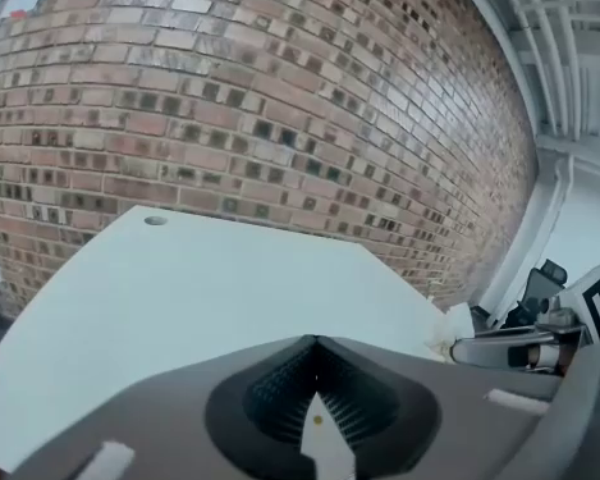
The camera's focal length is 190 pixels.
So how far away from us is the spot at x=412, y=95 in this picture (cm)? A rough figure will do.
I'd estimate 58 cm.

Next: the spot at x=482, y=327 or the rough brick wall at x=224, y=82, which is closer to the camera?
The rough brick wall at x=224, y=82.

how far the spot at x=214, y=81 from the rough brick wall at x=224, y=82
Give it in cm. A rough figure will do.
They're about 3 cm apart.

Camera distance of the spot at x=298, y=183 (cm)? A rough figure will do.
Somewhere near 61 cm.

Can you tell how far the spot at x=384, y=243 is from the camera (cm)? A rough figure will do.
Roughly 85 cm from the viewpoint.

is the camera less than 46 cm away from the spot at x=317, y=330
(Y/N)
Y

